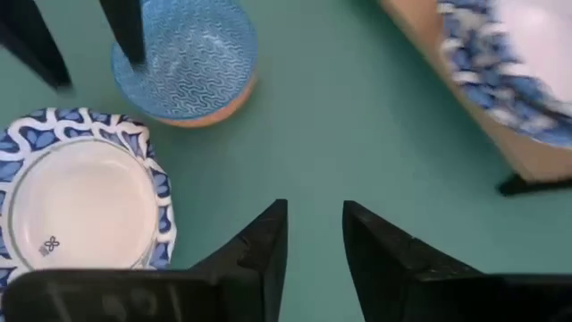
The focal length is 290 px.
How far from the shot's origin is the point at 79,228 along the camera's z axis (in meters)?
0.239

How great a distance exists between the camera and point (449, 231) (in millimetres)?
260

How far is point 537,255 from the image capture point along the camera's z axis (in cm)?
25.4

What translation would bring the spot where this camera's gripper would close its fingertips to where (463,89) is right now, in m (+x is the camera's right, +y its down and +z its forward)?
(0.113, -0.070, 0.093)

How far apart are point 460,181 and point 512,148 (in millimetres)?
53

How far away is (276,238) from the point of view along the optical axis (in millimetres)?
74

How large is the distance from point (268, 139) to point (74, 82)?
21.4 cm

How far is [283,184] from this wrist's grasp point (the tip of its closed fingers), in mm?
165

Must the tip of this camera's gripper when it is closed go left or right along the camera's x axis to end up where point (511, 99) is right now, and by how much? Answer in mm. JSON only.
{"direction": "right", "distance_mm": 132}

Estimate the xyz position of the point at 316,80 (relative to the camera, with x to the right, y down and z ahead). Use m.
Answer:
(0.030, -0.083, 0.296)

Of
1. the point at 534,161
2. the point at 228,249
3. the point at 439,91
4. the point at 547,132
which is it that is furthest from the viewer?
the point at 439,91

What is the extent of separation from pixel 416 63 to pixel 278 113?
15.2 centimetres

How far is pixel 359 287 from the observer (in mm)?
85

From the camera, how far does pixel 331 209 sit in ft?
0.877

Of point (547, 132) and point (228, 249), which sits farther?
point (547, 132)

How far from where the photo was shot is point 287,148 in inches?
11.07

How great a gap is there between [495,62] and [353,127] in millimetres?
128

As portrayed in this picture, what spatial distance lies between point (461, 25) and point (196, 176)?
0.804 feet

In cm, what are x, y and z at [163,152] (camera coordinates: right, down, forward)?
(-12.2, -1.0, 28.2)

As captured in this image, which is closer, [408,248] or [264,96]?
[408,248]

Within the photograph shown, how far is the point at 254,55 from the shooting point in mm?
240

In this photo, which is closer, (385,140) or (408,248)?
(408,248)

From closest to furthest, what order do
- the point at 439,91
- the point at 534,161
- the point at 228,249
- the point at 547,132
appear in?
the point at 228,249 < the point at 547,132 < the point at 534,161 < the point at 439,91

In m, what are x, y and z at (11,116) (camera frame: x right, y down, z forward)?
(-0.284, -0.047, 0.293)

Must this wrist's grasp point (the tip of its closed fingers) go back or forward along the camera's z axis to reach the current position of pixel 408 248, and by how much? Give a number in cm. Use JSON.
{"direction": "back", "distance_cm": 4.2}

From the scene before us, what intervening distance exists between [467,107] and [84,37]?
39.3cm

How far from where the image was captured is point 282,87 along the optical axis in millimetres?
295
